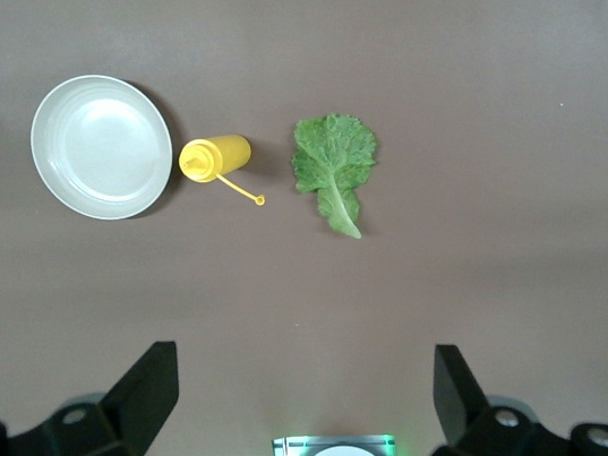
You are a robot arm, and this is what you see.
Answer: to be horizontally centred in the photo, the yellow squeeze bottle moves right.
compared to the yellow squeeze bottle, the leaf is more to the right in this shot.
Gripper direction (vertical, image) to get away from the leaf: down.
